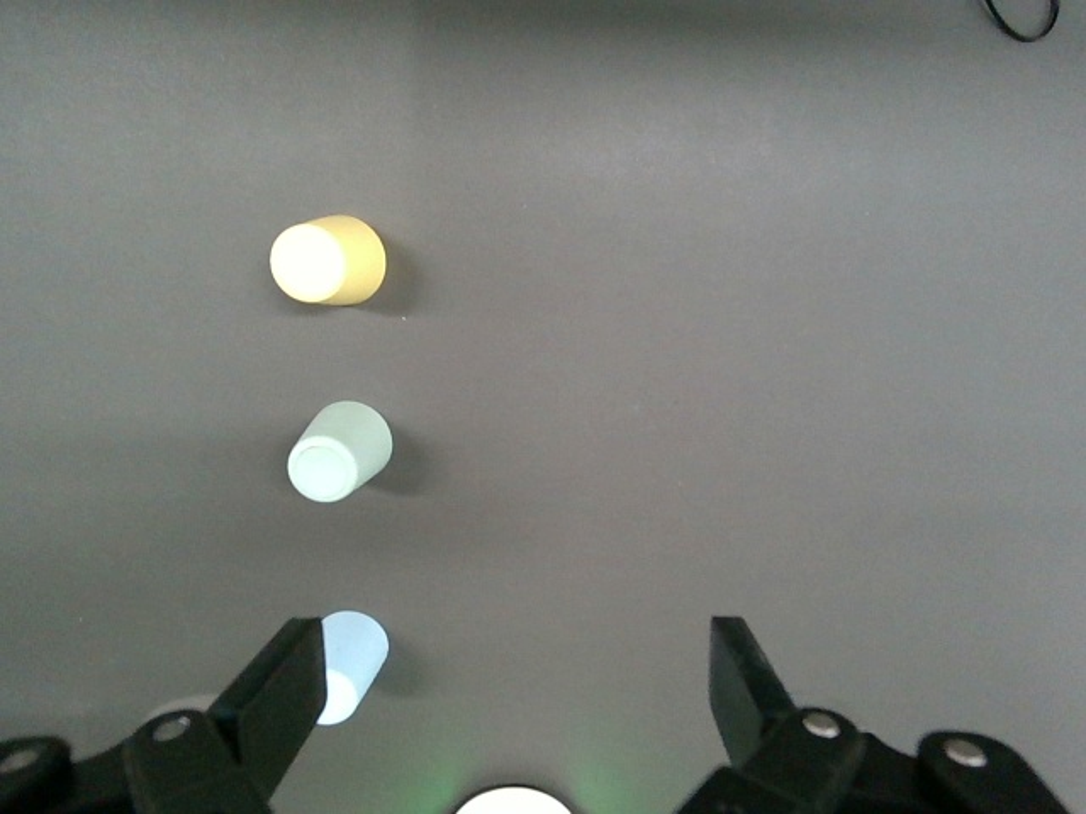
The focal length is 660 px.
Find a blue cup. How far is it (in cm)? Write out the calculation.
Position in the image: (350, 665)
Opposite edges: (352, 714), (356, 612)
Size in the image = √((356 - 352)² + (714 - 612)²) = 102 px
Real size ≈ 9.8 cm
Distance from the camera = focal length × real size / size in the image = 660 × 9.8 / 102 = 63.4 cm
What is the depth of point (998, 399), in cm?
61.0
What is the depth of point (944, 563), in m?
0.65
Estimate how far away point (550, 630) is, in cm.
66.1
